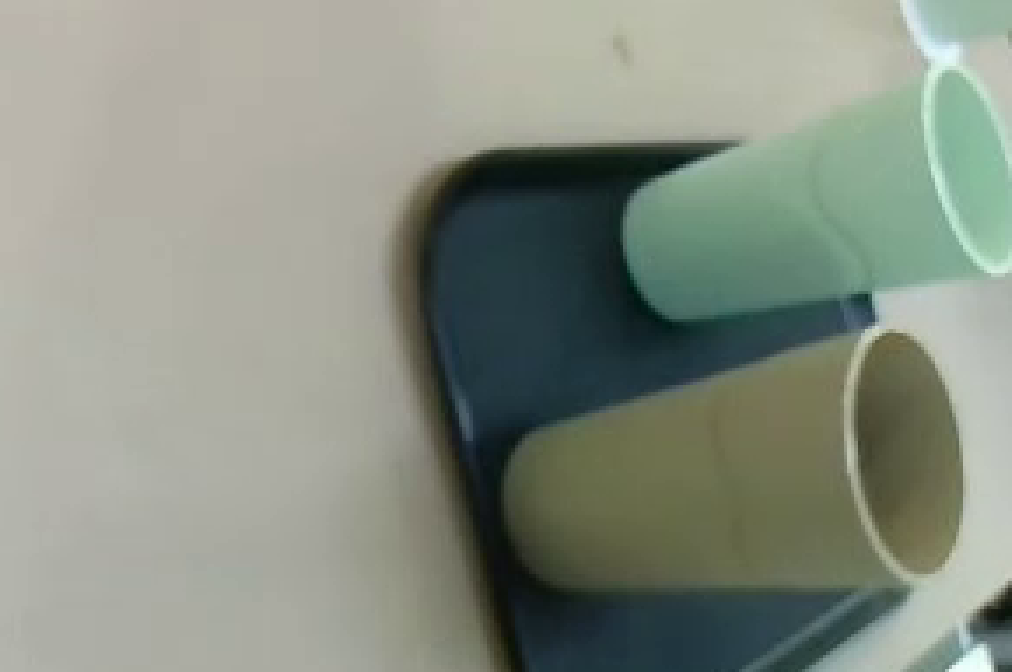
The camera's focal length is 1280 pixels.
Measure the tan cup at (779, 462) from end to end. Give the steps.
Actual size: about 16.8 cm
Edge pixels: (507, 474), (962, 455)
Size in pixels = sqrt((962 - 507)^2 + (474 - 455)^2) = 455 px
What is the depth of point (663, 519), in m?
0.430
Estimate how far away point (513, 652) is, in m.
0.484
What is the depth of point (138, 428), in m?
0.373
